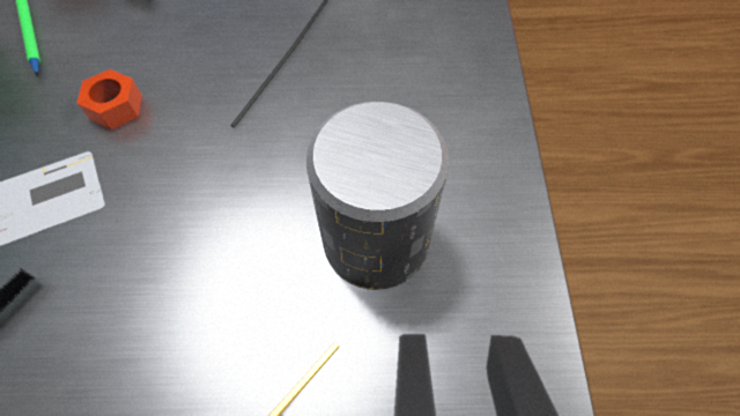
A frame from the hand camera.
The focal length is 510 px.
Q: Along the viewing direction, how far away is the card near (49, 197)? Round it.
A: That's 38 cm.
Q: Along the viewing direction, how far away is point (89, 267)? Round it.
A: That's 35 cm.
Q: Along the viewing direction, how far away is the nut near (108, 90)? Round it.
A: That's 42 cm.
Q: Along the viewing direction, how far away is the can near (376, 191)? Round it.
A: That's 25 cm.
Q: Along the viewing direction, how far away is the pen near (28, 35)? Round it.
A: That's 44 cm.
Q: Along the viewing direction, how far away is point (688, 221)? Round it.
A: That's 128 cm.
